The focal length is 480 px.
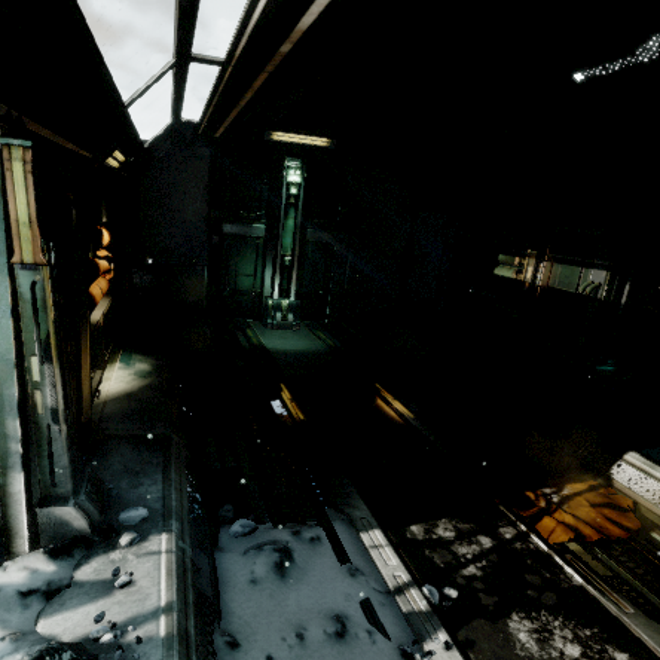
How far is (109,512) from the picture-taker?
11.7 feet

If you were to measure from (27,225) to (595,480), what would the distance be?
6484mm

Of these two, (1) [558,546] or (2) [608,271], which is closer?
(1) [558,546]

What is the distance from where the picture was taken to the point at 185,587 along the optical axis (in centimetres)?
306

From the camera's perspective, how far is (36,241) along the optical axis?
2.40m

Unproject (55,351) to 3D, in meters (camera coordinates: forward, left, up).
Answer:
(2.67, 1.63, -0.13)

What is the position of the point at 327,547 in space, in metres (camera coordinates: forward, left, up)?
(4.18, 0.04, -1.94)

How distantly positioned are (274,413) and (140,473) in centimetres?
276

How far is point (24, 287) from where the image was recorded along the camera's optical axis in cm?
247

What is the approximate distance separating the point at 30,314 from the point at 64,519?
1490 millimetres

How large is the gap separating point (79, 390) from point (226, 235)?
7.88 metres

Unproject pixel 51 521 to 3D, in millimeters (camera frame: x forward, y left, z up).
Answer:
(3039, 1909, -1303)

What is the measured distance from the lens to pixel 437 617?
11.8ft

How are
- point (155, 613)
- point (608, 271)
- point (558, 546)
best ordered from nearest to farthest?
1. point (155, 613)
2. point (558, 546)
3. point (608, 271)

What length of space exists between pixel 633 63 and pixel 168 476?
226 inches

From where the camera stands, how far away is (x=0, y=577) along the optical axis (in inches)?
106

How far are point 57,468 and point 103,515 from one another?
0.69 metres

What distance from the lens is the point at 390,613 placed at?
3.60 m

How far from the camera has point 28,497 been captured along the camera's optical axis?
3082mm

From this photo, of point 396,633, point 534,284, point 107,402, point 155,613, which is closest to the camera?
point 155,613

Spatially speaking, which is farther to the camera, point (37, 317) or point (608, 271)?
point (608, 271)

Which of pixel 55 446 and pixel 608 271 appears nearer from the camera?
pixel 55 446

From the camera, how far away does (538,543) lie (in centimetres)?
473
